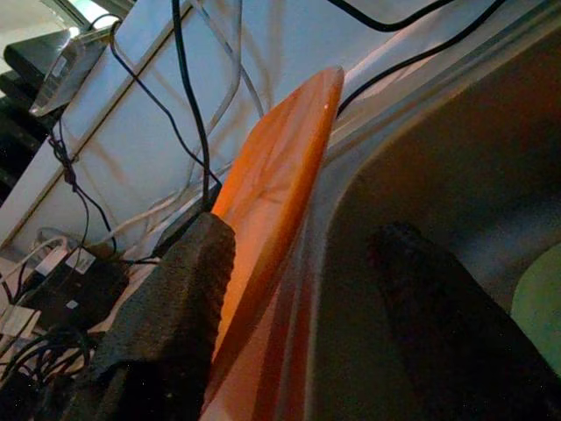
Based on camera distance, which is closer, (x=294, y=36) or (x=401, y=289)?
(x=401, y=289)

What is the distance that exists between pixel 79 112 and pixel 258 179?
1.200ft

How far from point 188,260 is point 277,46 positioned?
0.35m

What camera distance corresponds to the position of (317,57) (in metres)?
0.38

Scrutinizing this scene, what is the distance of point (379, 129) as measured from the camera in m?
0.32

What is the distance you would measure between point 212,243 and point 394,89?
1.071 feet

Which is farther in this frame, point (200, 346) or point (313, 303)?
point (313, 303)

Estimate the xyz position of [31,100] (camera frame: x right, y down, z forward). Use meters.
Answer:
(-0.371, -0.161, 0.520)

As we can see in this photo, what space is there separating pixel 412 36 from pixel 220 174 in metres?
0.29

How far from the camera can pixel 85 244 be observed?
0.62m

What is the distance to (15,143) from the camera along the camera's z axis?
57.3 cm

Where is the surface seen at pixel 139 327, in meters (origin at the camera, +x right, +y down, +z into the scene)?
(-0.025, 0.021, 0.062)

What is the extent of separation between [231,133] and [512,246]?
0.33 meters

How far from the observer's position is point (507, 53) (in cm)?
26.1

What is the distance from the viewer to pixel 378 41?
357mm

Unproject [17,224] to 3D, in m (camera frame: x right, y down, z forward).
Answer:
(-0.473, 0.030, 0.627)

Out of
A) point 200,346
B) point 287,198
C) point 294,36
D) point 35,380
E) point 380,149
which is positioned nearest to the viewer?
point 200,346

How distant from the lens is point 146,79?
0.42 metres

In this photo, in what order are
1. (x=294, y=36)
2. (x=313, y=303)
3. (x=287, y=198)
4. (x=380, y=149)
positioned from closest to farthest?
(x=287, y=198)
(x=313, y=303)
(x=380, y=149)
(x=294, y=36)

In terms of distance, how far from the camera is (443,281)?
7.3cm

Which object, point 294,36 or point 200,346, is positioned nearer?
point 200,346

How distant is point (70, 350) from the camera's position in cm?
52.6
